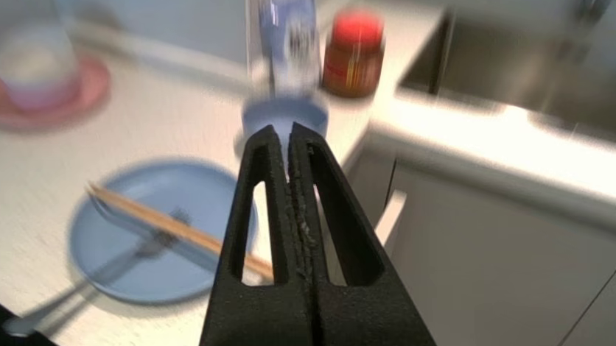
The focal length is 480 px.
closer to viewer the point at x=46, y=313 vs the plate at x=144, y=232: point at x=46, y=313
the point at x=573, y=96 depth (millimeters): 1022
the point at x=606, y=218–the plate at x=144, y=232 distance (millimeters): 592
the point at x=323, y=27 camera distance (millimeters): 865
